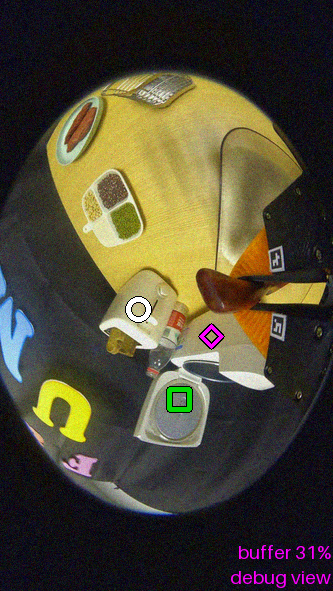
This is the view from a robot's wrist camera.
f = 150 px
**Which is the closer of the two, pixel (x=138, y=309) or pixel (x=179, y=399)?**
pixel (x=138, y=309)

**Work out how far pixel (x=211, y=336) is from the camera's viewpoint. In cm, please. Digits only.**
25.8

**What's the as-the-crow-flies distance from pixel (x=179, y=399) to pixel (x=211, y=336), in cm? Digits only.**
24.5

